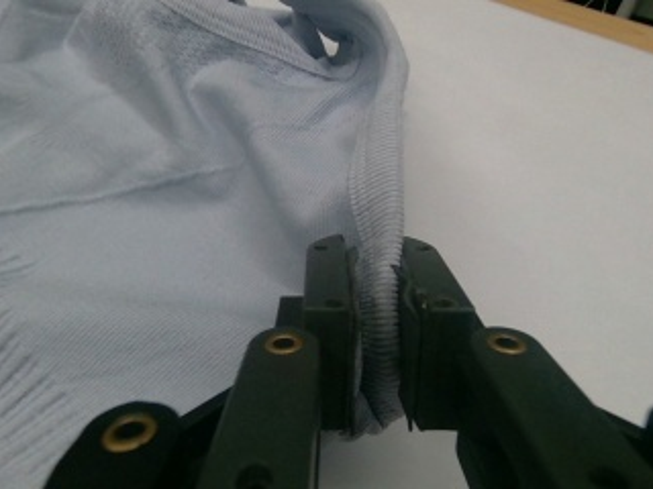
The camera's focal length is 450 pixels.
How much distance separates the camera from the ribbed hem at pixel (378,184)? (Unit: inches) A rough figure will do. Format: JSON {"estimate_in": 5}
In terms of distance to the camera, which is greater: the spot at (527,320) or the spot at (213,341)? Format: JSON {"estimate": "spot at (527,320)"}
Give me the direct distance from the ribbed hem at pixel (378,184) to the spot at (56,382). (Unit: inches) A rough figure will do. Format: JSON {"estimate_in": 4}
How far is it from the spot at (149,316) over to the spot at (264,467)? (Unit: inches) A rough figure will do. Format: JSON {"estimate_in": 4}
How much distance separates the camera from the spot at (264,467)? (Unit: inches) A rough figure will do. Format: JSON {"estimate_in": 2}
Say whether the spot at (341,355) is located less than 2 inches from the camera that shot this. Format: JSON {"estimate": false}
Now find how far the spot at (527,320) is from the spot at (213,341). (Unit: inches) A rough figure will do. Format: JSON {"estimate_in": 4}
